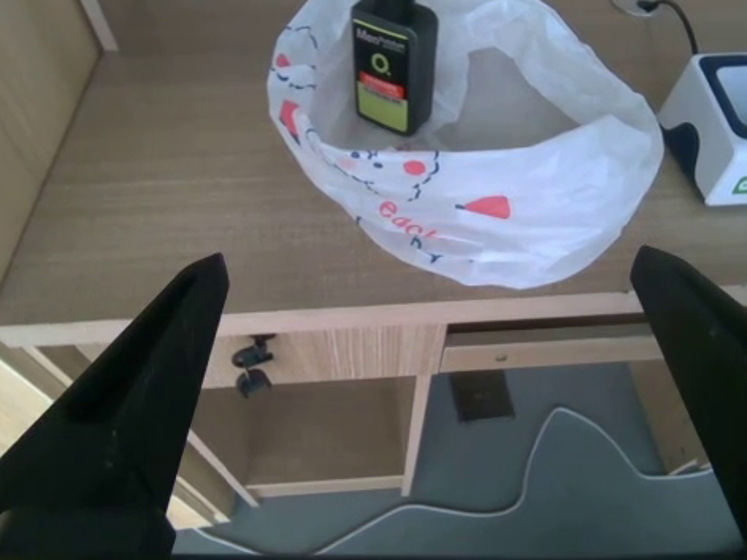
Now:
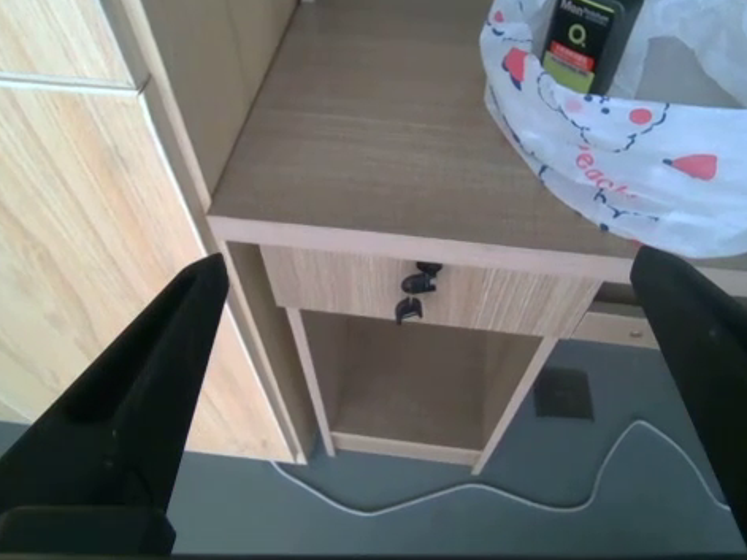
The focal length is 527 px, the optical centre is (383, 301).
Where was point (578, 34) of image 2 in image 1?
[380, 63]
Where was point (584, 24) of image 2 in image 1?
[384, 53]
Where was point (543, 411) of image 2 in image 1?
[465, 416]
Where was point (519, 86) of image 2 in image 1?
[298, 141]
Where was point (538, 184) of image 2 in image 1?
[359, 231]
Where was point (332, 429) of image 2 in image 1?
[245, 483]
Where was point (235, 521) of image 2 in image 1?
out of view
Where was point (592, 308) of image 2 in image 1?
[448, 344]
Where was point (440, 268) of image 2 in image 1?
[272, 337]
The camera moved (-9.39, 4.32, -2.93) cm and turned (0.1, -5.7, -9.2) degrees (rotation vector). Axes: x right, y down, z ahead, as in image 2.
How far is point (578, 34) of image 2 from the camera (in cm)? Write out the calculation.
Match in image 1: (380, 63)
Lens distortion: small
Without the rotation = (380, 63) rotated by (-0.1, 5.7, 9.2) degrees = (471, 69)
Shift in x = 471 - 578 = -107 px
Pixels from centre = 471 - 383 = 88 px
Depth = (focal length * move right - pixels from centre * move ahead) / shift = (527 * (-9.39) - 88 * (-2.93)) / (-107) = (-4948.53 - (-257.84)) / (-107) = -4690.69 / (-107) = 43.8 cm
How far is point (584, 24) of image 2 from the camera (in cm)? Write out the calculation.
Match in image 1: (384, 53)
Lens distortion: small
Without the rotation = (384, 53) rotated by (-0.1, 5.7, 9.2) degrees = (476, 60)
Shift in x = 476 - 584 = -108 px
Pixels from centre = 476 - 383 = 93 px
Depth = (focal length * move right - pixels from centre * move ahead) / shift = (527 * (-9.39) - 93 * (-2.93)) / (-108) = (-4948.53 - (-272.49)) / (-108) = -4676.04 / (-108) = 43.3 cm
